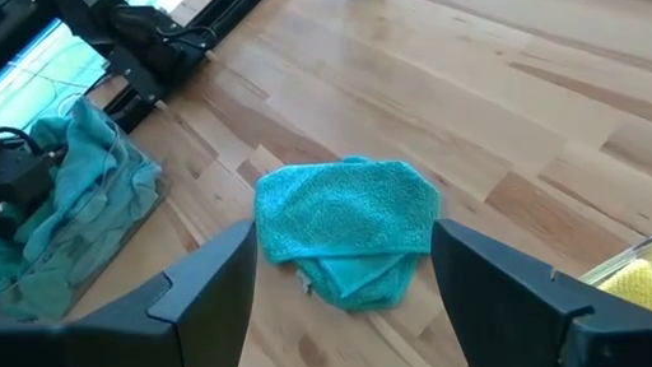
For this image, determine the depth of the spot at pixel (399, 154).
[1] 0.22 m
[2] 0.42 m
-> 2
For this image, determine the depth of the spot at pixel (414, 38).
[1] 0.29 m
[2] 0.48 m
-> 2
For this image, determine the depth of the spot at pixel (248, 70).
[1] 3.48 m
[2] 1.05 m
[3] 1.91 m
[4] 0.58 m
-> 4
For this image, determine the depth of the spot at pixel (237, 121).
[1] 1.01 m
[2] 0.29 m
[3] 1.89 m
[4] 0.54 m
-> 4
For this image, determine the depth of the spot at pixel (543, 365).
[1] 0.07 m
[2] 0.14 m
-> 1
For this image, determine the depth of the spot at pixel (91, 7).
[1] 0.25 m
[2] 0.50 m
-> 2
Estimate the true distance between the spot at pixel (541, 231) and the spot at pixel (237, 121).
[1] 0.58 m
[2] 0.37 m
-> 2
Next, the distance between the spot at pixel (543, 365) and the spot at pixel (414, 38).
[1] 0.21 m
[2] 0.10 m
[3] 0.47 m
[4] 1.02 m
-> 3
